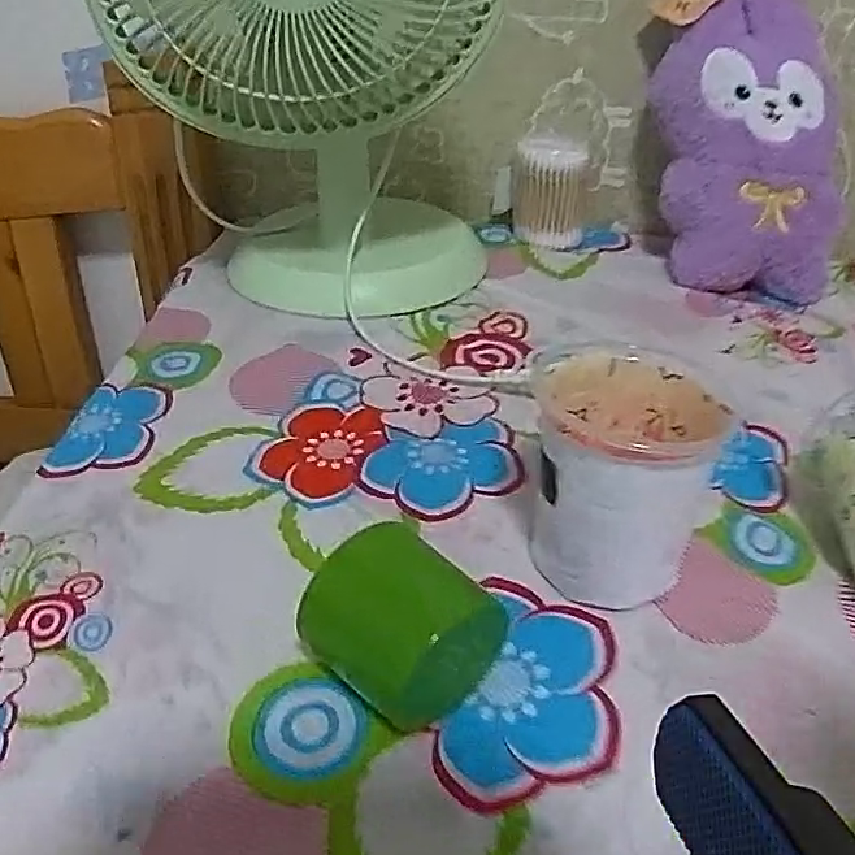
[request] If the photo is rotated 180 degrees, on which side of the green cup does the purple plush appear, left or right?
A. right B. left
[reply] B
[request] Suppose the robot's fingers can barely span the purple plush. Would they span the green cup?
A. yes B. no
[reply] A
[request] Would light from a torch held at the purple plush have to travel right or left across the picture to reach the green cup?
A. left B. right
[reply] A
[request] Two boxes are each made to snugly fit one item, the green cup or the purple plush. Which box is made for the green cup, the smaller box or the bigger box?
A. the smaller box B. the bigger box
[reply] A
